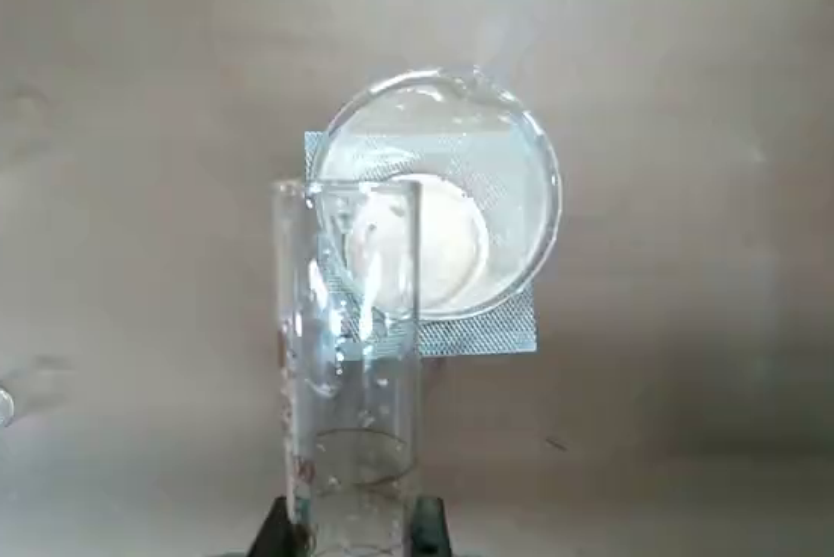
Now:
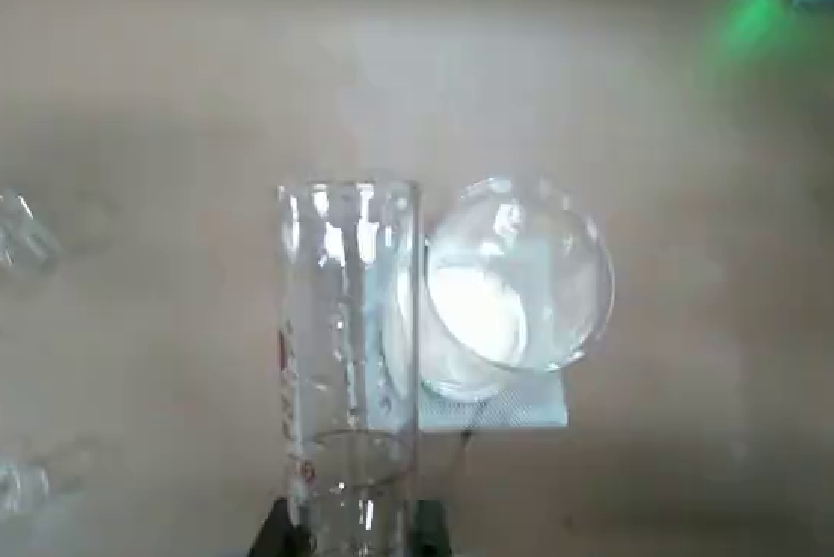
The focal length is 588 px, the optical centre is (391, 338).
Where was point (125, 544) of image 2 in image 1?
[91, 463]
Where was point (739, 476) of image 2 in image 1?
[756, 394]
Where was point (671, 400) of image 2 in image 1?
[685, 310]
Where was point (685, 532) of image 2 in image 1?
[686, 454]
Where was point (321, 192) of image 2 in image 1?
moved
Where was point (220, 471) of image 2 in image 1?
[182, 390]
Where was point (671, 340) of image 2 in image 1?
[692, 240]
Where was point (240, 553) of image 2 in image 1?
[206, 472]
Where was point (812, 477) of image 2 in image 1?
out of view
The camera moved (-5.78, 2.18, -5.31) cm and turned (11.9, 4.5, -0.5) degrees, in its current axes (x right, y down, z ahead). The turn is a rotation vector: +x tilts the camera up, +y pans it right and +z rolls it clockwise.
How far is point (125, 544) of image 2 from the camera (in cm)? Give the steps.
In image 1: (91, 463)
Lens distortion: small
Without the rotation = (91, 463) rotated by (-11.9, -4.5, 0.5) degrees = (4, 605)
Disparity in x = 4 - 125 = -121 px
Pixels from centre = 4 - 391 = -387 px
Depth = (focal length * move right - pixels from centre * move ahead) / disparity = (588 * (-5.78) - (-387) * (-5.31)) / (-121) = (-3398.64 - 2054.97) / (-121) = -5453.61 / (-121) = 45.1 cm
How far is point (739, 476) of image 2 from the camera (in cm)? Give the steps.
In image 1: (756, 394)
Lens distortion: small
Without the rotation = (756, 394) rotated by (-11.9, -4.5, 0.5) degrees = (707, 519)
Disparity in y = 519 - 476 = 43 px
Pixels from centre = 519 - 338 = 181 px
Depth = (focal length * move down - pixels from centre * move ahead) / disparity = (588 * 2.18 - 181 * (-5.31)) / 43 = (1281.84 - (-961.11)) / 43 = 2242.95 / 43 = 52.2 cm
